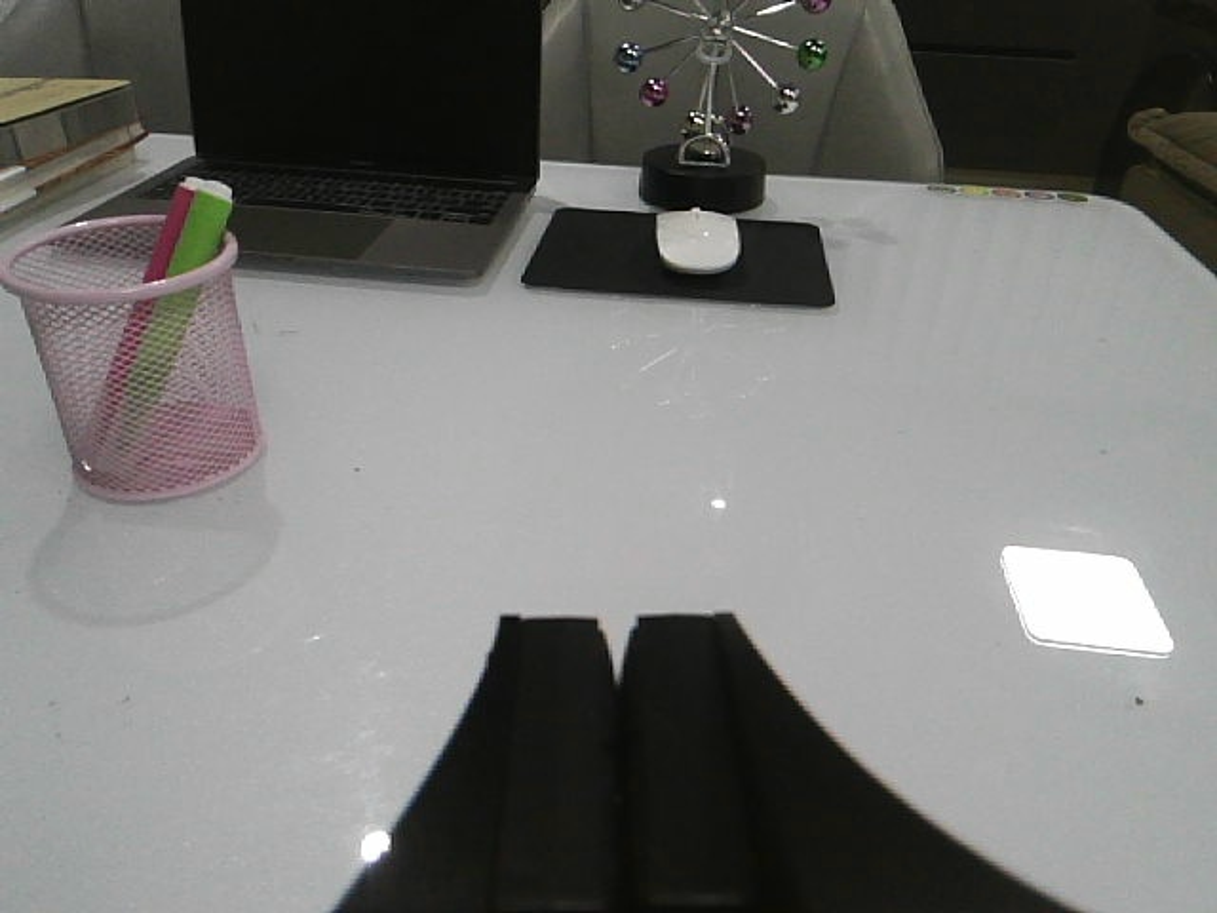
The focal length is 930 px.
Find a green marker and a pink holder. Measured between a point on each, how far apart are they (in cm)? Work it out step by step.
Green marker: at (198, 229), depth ≈ 40.1 cm
Pink holder: at (139, 362), depth ≈ 37.9 cm
Gap across the image ≈ 6.0 cm
Depth gap = 40.1 − 37.9 = 2.2 cm
Total distance = √(gap across the image² + depth gap²) = √(6.0² + 2.2²) = 6.4 cm
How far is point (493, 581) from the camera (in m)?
0.37
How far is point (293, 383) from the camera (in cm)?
50.1
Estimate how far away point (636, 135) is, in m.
1.03
